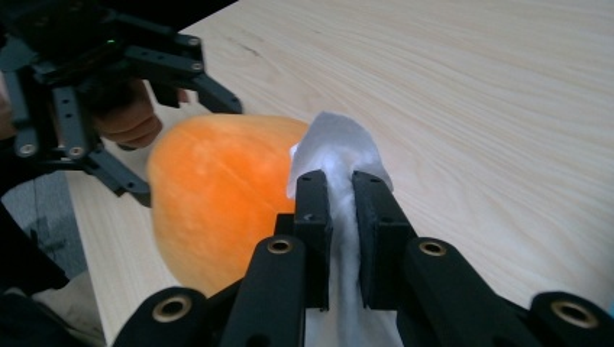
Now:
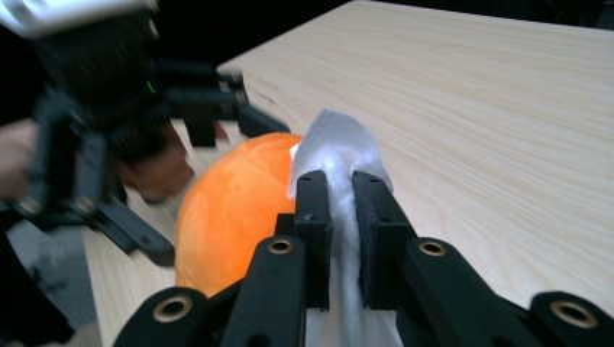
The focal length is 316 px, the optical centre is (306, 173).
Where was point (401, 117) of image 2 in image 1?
[385, 67]
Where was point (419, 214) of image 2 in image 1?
[394, 159]
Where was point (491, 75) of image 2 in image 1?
[479, 24]
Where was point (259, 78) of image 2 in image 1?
[244, 30]
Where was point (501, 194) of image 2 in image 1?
[476, 139]
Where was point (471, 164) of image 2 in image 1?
[450, 111]
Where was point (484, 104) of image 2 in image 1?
[468, 53]
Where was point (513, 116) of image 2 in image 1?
[496, 65]
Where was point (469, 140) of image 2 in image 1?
[450, 89]
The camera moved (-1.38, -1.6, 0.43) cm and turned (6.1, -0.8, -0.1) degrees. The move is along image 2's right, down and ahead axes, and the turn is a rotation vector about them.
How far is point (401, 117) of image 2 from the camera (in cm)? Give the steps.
In image 1: (385, 67)
Lens distortion: small
Corrected for the turn = (385, 67) rotated by (-6.1, 0.8, 0.1) degrees = (387, 103)
Parallax in x = 387 - 401 = -14 px
Pixels from centre = 387 - 306 = 81 px
Depth = (focal length * move right - pixels from centre * move ahead) / parallax = (316 * (-1.38) - 81 * 0.43) / (-14) = (-436.08 - 34.83) / (-14) = -470.91 / (-14) = 33.6 cm
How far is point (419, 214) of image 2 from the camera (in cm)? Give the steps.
In image 1: (394, 159)
Lens distortion: small
Corrected for the turn = (394, 159) rotated by (-6.1, 0.8, 0.1) degrees = (399, 193)
Parallax in y = 193 - 214 = -21 px
Pixels from centre = 193 - 173 = 20 px
Depth = (focal length * move down - pixels from centre * move ahead) / parallax = (316 * (-1.6) - 20 * 0.43) / (-21) = (-505.6 - 8.6) / (-21) = -514.2 / (-21) = 24.5 cm
